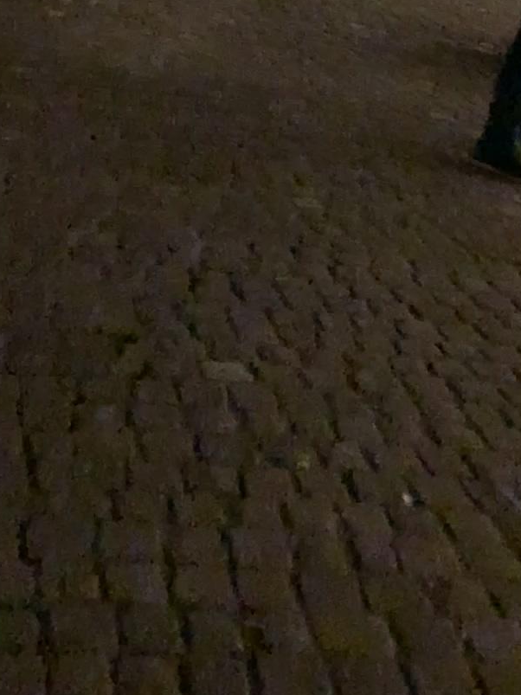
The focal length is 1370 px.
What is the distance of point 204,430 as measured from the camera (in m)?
2.58

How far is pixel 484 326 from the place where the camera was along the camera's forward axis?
328 centimetres

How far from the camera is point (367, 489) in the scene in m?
2.48

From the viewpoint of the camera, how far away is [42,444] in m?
2.44

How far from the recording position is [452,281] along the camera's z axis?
11.5 feet

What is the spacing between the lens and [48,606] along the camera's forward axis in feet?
6.61

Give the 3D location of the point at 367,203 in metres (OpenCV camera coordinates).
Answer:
(0.31, -0.42, 3.96)

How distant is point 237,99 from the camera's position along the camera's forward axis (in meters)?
4.75

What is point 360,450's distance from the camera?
8.56ft

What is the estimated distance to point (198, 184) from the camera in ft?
12.8
